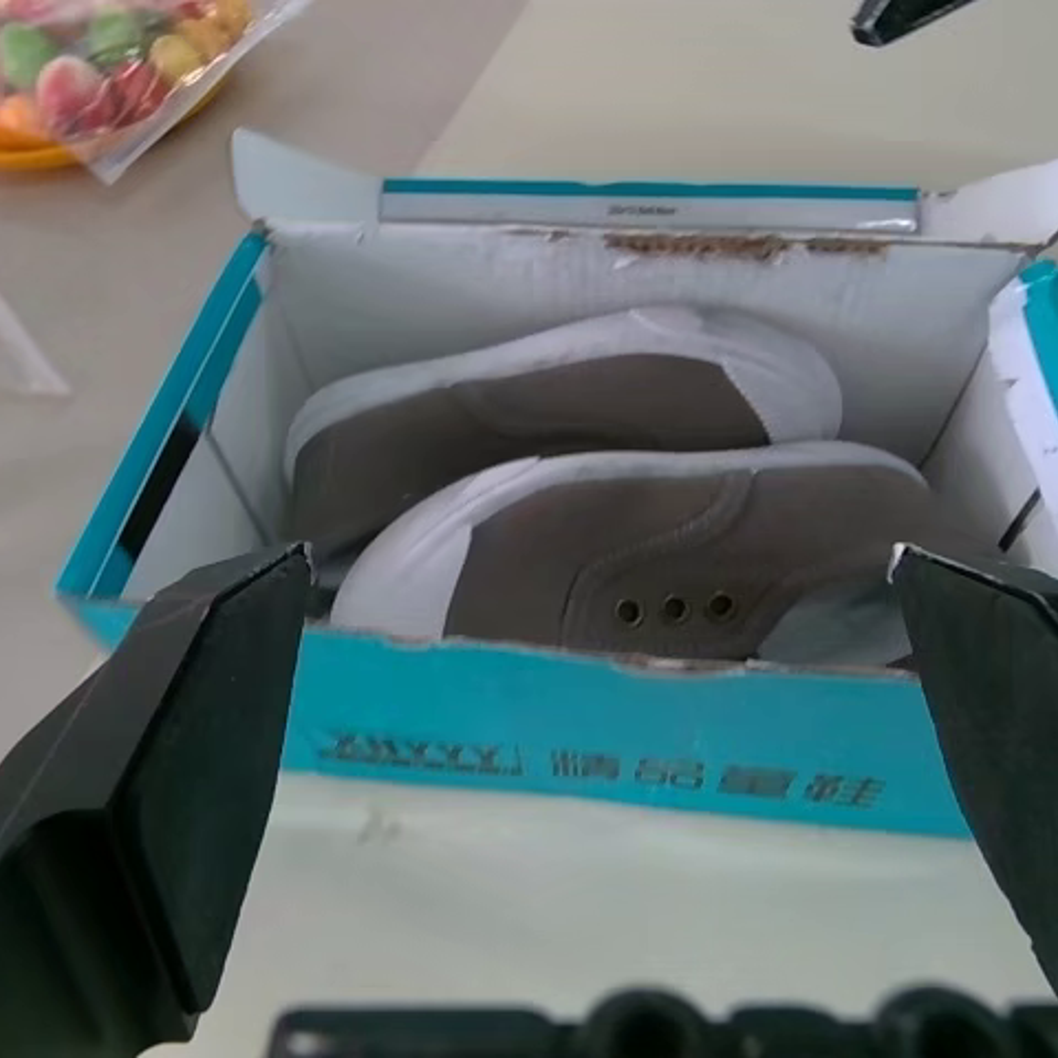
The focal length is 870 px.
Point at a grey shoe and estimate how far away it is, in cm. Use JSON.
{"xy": [649, 380], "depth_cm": 22.0}
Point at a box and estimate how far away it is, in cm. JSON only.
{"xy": [946, 331], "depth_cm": 22.6}
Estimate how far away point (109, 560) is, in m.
0.18
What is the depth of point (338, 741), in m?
0.21
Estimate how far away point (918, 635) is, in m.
0.10
